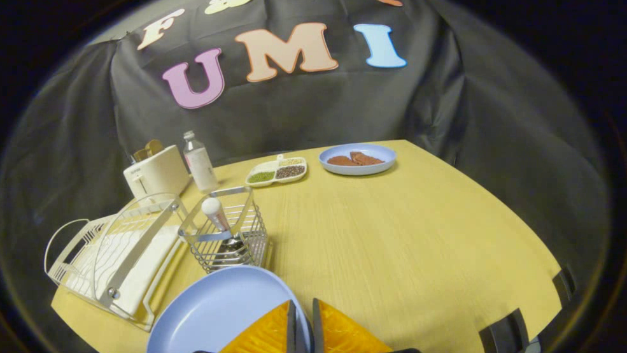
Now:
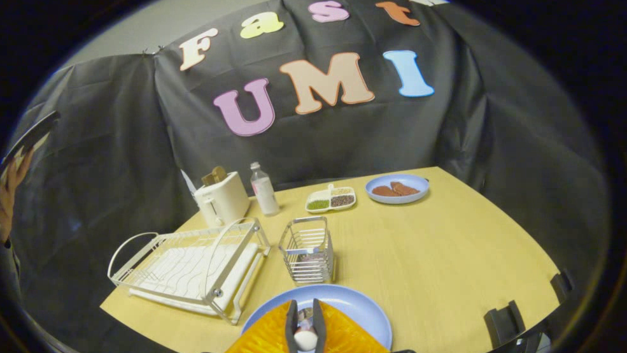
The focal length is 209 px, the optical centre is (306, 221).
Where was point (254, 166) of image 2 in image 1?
[187, 135]
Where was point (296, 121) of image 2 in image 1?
[248, 90]
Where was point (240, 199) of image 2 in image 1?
[176, 175]
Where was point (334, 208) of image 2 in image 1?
[279, 180]
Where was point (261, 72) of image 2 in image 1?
[215, 43]
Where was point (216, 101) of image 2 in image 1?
[165, 75]
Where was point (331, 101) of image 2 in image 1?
[288, 69]
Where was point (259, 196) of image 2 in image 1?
[193, 169]
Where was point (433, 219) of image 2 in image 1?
[403, 193]
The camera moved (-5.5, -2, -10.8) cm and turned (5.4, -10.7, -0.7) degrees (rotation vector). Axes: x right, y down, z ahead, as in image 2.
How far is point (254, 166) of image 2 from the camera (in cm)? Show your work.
In image 1: (187, 135)
Lens distortion: too large to triangulate
Estimated depth ≈ 62.1 cm
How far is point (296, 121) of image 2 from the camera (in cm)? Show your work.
In image 1: (248, 90)
Lens distortion: too large to triangulate
Estimated depth ≈ 82.4 cm
